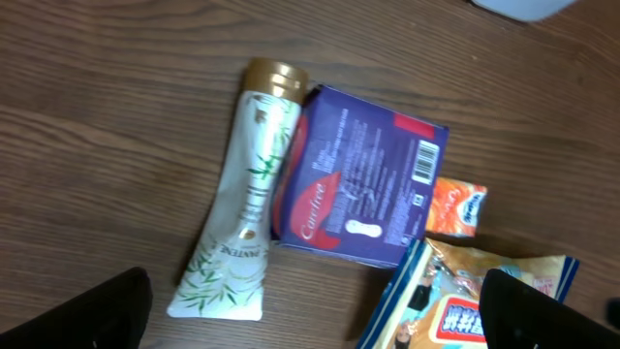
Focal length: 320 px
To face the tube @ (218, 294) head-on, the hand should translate 2.8 inches left and 4.8 inches down.
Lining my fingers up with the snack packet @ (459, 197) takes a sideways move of 5.4 inches right.
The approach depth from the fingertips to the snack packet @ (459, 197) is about 7.1 inches.
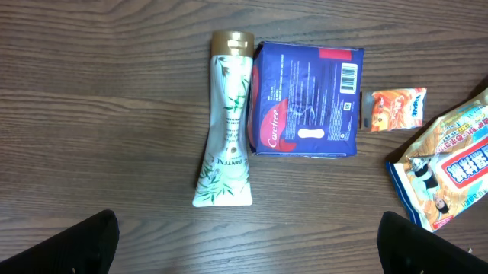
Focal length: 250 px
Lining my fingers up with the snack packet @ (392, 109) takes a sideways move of 7.3 inches right.
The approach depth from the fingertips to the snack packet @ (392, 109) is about 8.7 inches.
